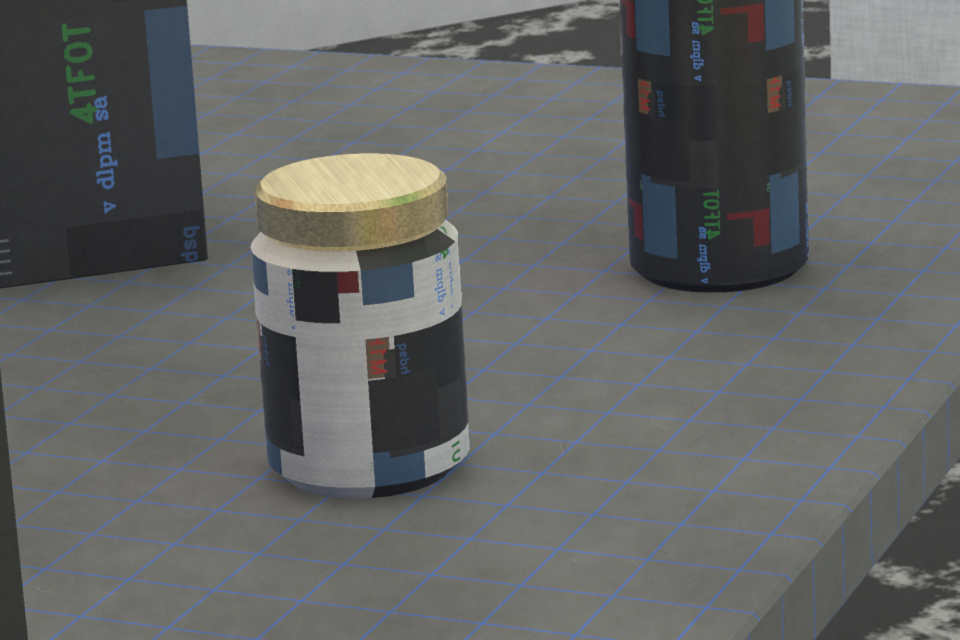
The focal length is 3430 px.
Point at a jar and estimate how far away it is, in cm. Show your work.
Location: (360, 325)
Edge pixels: (348, 154), (371, 497)
Apparent size = √((371 - 348)² + (497 - 154)²) = 344 px
Real size ≈ 10.9 cm
Depth = focal length × real size / apparent size = 3430 × 10.9 / 344 = 108.7 cm
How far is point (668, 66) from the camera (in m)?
1.216
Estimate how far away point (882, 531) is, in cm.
107.1
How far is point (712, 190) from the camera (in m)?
1.226
